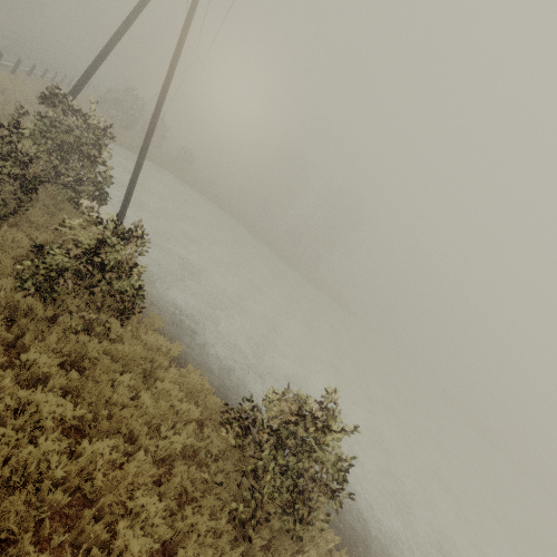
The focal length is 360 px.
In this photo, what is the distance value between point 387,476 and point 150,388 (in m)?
10.7

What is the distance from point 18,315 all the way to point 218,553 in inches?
195

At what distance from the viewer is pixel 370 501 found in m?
10.5

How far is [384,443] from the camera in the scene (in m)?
16.7

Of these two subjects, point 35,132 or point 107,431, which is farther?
point 35,132

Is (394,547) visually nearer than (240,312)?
Yes

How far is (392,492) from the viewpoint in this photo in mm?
12440

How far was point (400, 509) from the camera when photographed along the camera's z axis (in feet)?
38.5

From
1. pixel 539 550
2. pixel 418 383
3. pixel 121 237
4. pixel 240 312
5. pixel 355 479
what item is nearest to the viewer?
pixel 121 237

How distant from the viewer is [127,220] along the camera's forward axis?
15113mm

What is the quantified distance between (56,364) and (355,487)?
30.0 feet

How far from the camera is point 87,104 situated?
2895 centimetres

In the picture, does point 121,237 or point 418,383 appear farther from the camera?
point 418,383

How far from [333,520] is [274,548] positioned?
8.87 ft

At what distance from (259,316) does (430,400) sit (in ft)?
103

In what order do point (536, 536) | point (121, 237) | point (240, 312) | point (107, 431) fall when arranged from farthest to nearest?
point (536, 536)
point (240, 312)
point (121, 237)
point (107, 431)

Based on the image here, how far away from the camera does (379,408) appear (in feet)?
71.1

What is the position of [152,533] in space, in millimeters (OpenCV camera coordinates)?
(-1671, 3364, 4564)

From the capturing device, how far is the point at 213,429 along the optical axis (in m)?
7.42

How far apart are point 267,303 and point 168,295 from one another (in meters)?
10.7
